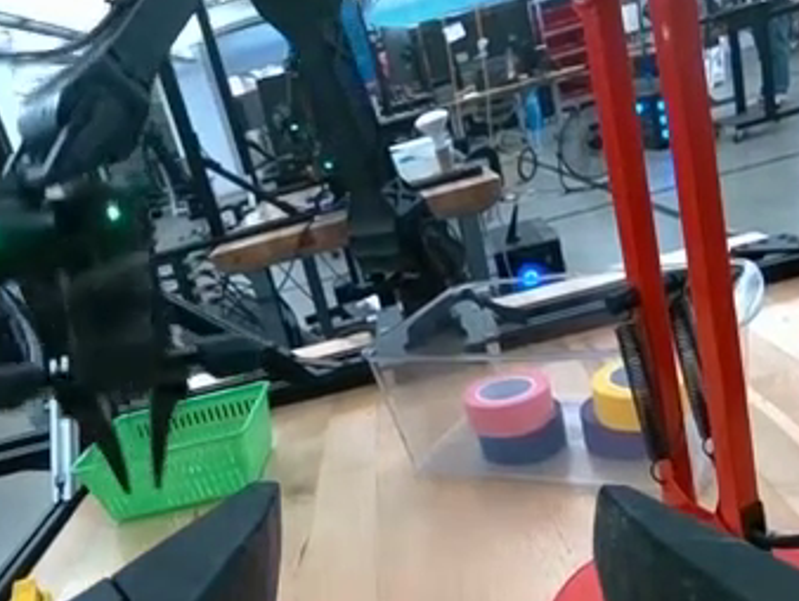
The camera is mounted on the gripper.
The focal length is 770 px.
The side of the image the green basket at (237, 457) must move toward to reach the blue tape roll at (530, 448) is the right.
To reach the pink tape roll at (509, 401), the green basket at (237, 457) would have to move horizontally in the image, toward the right.
